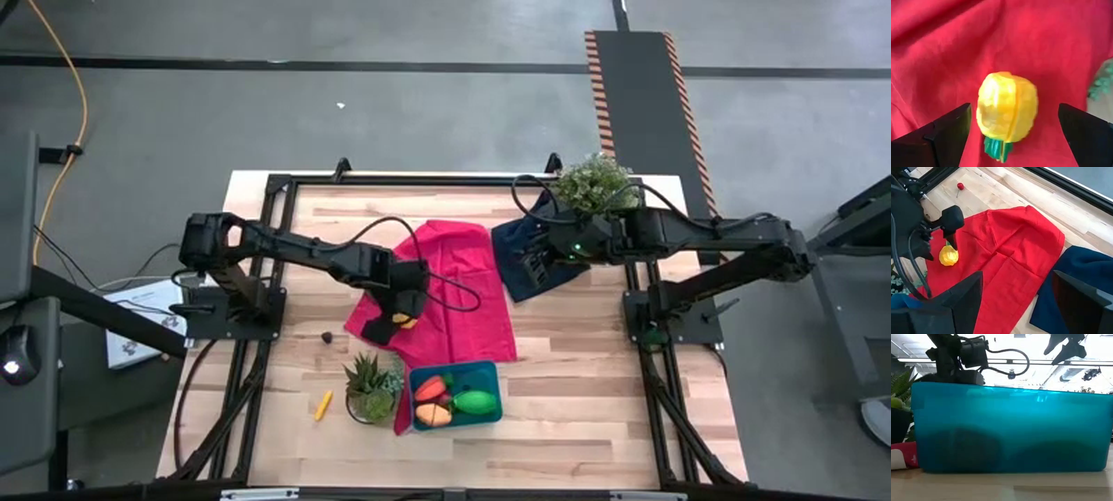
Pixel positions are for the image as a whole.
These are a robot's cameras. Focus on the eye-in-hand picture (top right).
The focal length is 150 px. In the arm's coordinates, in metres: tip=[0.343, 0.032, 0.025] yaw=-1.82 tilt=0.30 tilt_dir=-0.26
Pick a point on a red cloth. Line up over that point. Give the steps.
Red cloth: pixel (925, 55)
Where the gripper would land: (1018, 110)
Error right in the picture ≈ -0.077 m
Error up in the picture ≈ 0.042 m
Picture right, in the arm's axes = (cos(yaw), sin(yaw)) = (cos(-1.82), sin(-1.82)) = (-0.247, -0.969)
Picture up, in the arm's axes = (-sin(yaw), cos(yaw)) = (0.969, -0.247)
Move = error right · picture right + error up · picture up = -0.077 · (-0.247, -0.969) + 0.042 · (0.969, -0.247) = (0.060, 0.064) m
Target = tip + move = (0.343, 0.032) + (0.060, 0.064) = (0.403, 0.096) m
Length of the move = √(0.060² + 0.064²) = 0.088 m
Lined up before the move (within 0.02 m)? 0.088 ≥ 0.02, so no
